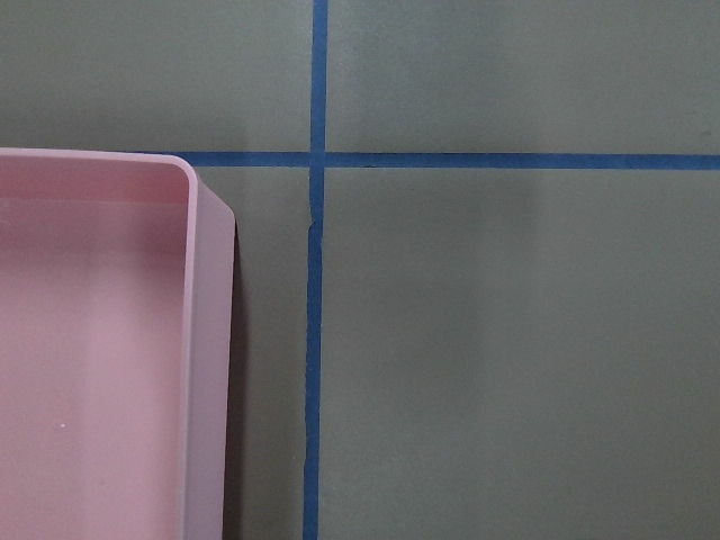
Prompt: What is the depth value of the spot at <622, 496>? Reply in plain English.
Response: The camera's distance to the spot at <622, 496> comes out to 35.0 cm.

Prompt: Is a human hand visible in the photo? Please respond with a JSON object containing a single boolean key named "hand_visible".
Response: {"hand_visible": false}

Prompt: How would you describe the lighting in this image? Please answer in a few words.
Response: Dim, with soft shadows

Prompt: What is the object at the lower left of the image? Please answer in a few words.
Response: A pink plastic bin

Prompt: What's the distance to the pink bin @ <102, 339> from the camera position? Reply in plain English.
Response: The pink bin @ <102, 339> is at a depth of 35.5 cm.

